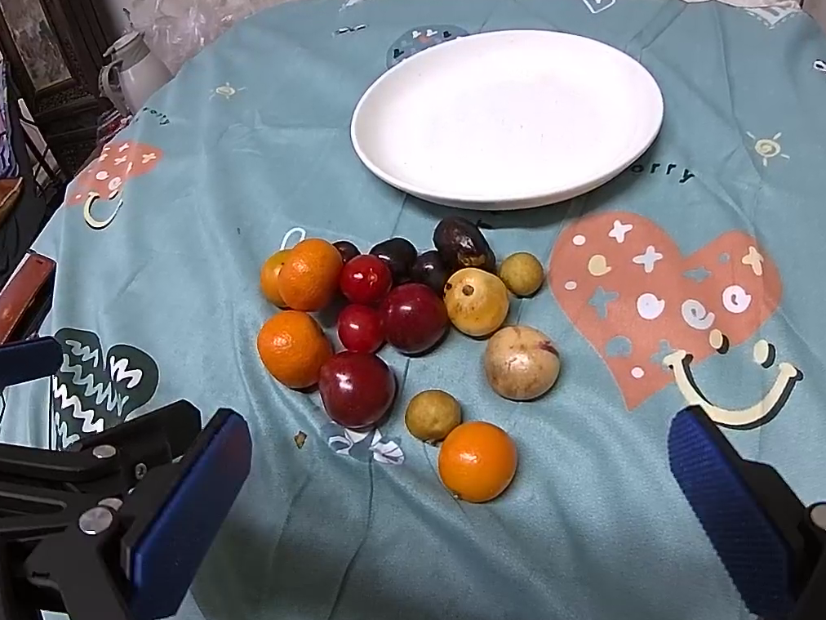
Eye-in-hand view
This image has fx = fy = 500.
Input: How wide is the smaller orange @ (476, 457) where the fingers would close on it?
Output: 0.037 m
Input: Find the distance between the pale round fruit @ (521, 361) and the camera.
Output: 0.252 m
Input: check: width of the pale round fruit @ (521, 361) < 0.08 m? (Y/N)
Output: Y
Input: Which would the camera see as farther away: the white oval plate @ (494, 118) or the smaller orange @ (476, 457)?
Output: the white oval plate
